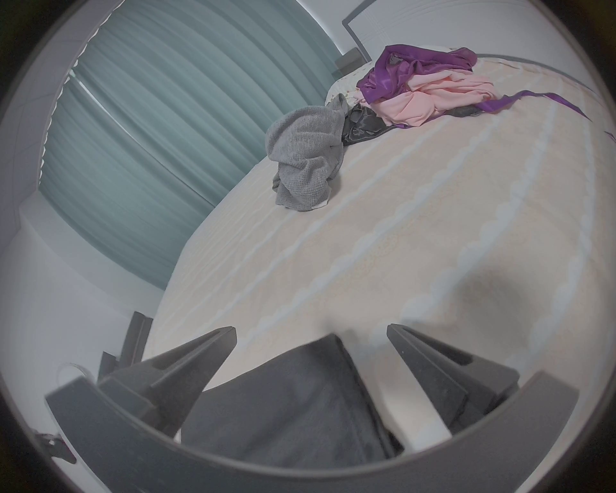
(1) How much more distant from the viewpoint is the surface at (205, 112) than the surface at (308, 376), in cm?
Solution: 80.5
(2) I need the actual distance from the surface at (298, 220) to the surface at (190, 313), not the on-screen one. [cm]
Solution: 35.6
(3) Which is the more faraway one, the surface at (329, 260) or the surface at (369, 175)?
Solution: surface at (369, 175)
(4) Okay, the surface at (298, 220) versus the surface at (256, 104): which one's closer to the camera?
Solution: surface at (298, 220)
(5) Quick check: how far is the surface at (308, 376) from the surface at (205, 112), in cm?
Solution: 156.8
